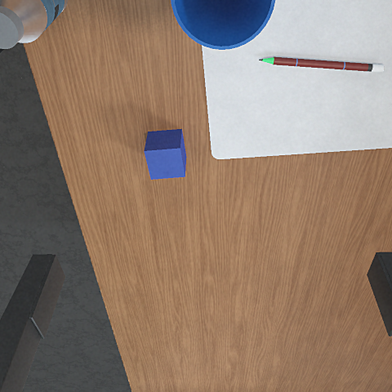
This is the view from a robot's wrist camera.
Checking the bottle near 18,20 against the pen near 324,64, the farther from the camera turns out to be the pen.
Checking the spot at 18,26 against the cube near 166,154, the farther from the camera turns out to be the cube near 166,154.
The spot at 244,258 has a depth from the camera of 69.2 centimeters.
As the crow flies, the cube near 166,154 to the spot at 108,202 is 16.5 centimeters.
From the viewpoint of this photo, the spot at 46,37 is 44.8 centimeters away.
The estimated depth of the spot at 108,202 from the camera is 60.9 centimeters.
